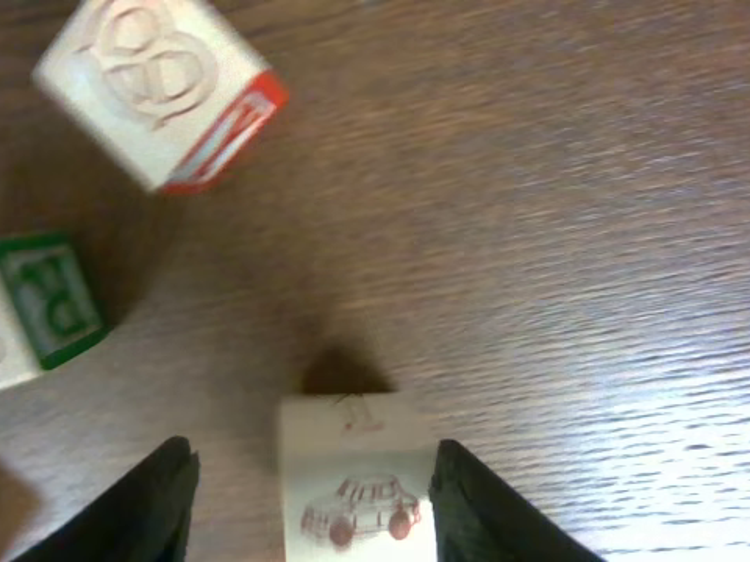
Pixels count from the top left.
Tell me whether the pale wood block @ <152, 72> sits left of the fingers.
Yes
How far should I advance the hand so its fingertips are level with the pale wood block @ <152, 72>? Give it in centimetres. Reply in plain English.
The forward distance from the fingertips along the gripper's pointing direction to the pale wood block @ <152, 72> is 2.6 centimetres.
